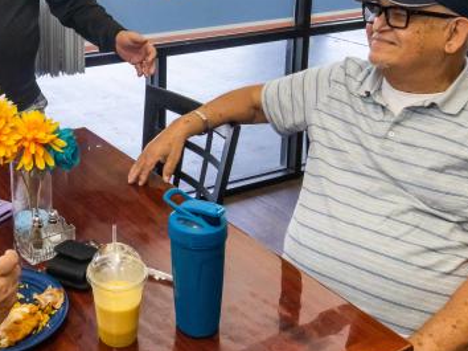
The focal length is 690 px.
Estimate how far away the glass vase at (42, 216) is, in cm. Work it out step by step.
Endpoints: (36, 171), (40, 266)
Actual size ≈ 19.7 cm
Apparent size = √((40 − 36)² + (266 − 171)²) = 95 px
Distance = focal length × actual size / apparent size = 690 × 19.7 / 95 = 143.1 cm
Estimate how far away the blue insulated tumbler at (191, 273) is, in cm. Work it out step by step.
Endpoints: (191, 195), (203, 339)
Actual size ≈ 23.1 cm
Apparent size = √((203 − 191)² + (339 − 195)²) = 144 px
Distance = focal length × actual size / apparent size = 690 × 23.1 / 144 = 110.7 cm
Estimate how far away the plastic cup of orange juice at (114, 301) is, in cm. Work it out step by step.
Endpoints: (123, 242), (106, 345)
Actual size ≈ 16.8 cm
Apparent size = √((123 − 106)² + (345 − 242)²) = 104 px
Distance = focal length × actual size / apparent size = 690 × 16.8 / 104 = 111.5 cm
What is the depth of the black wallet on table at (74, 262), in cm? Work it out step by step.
Endpoints: (77, 240), (65, 287)
Actual size ≈ 9.4 cm
Apparent size = √((77 − 65)² + (287 − 240)²) = 49 px
Distance = focal length × actual size / apparent size = 690 × 9.4 / 49 = 132.4 cm
